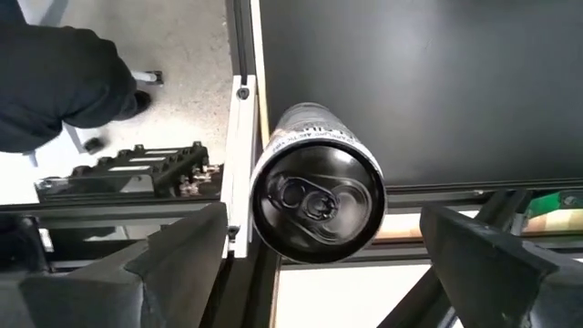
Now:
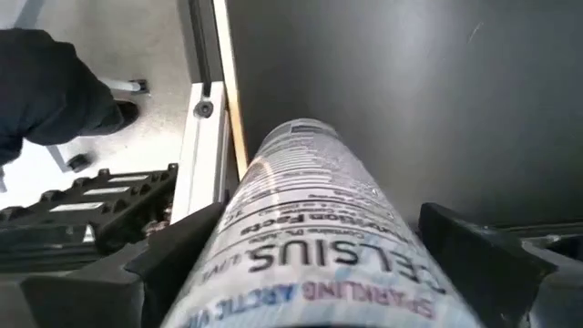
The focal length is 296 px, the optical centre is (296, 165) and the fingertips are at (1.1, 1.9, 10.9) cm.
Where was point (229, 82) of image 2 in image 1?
[259, 74]
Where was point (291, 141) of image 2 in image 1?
[303, 113]
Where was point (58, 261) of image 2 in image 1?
[125, 201]
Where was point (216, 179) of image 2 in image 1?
[252, 145]
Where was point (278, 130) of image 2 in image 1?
[293, 107]
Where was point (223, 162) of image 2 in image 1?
[255, 133]
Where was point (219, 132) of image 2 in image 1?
[253, 110]
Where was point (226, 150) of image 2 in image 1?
[256, 125]
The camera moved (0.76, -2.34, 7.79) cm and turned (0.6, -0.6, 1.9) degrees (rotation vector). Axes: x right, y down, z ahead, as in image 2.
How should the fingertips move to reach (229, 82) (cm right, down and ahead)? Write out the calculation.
Match in image 1: (259, 74)
Lens distortion: small
Corrected for the turn = (259, 74) rotated by (-0.6, 0.6, -1.9) degrees = (259, 79)
Parallax in x = 259 - 229 = 30 px
Pixels from centre = 259 - 296 = -37 px
Depth = (focal length * move right - pixels from centre * move ahead) / parallax = (296 * 0.76 - (-37) * 7.79) / 30 = (224.96 - (-288.23)) / 30 = 513.19 / 30 = 17.1 cm
Right of the camera = (x - centre x) * depth / focal length = (229 - 296) * 17.1 / 296 = -3.9 cm
Down from the camera = (y - centre y) * depth / focal length = (82 - 165) * 17.1 / 296 = -4.8 cm
From the fingertips = (right, down, depth) - fingertips = (-3.9, -4.8, 17.1) - (1.1, 1.9, 10.9) = (-5.0, -6.7, 6.2) cm
Is that point where the fingertips would close? no
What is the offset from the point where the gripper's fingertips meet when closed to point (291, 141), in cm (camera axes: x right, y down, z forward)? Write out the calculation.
Match in image 1: (303, 113)
Lens distortion: small
Corrected for the turn = (303, 113) rotated by (-0.6, 0.6, -1.9) degrees = (304, 116)
Parallax in y = 116 - 141 = -25 px
Pixels from centre = 116 - 165 = -49 px
Depth = (focal length * move down - pixels from centre * move ahead) / parallax = (296 * (-2.34) - (-49) * 7.79) / (-25) = (-692.64 - (-381.71)) / (-25) = -310.93 / (-25) = 12.4 cm
Right of the camera = (x - centre x) * depth / focal length = (291 - 296) * 12.4 / 296 = -0.2 cm
Down from the camera = (y - centre y) * depth / focal length = (141 - 165) * 12.4 / 296 = -1.0 cm
From the fingertips = (right, down, depth) - fingertips = (-0.2, -1.0, 12.4) - (1.1, 1.9, 10.9) = (-1.3, -2.9, 1.5) cm
Is that point where the fingertips would close? no
